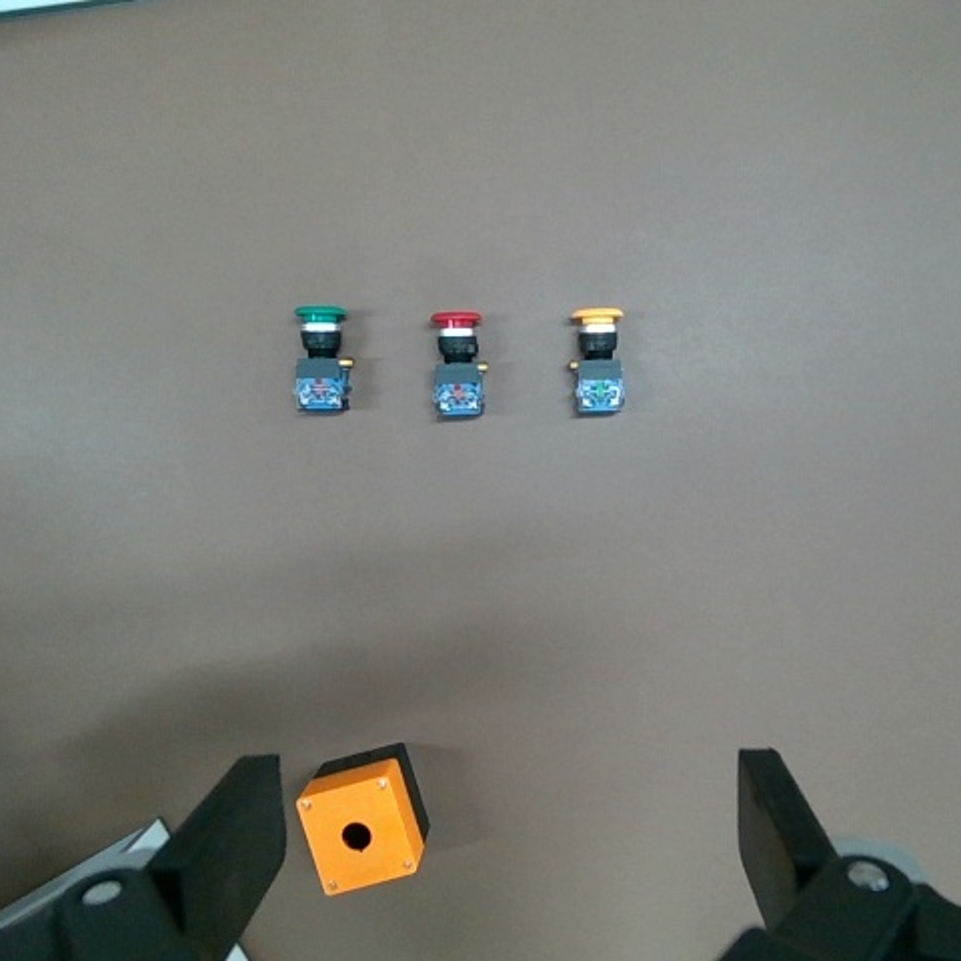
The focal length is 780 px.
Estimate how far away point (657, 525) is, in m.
0.617
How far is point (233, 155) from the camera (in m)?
0.595
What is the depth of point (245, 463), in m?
0.615
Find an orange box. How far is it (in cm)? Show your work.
Position in the image: (363, 815)
Edge pixels: (344, 757), (383, 879)
Size in the image = √((383 - 344)² + (879 - 757)²) = 128 px
Actual size ≈ 9.9 cm
Distance = focal length × actual size / size in the image = 780 × 9.9 / 128 = 60.3 cm
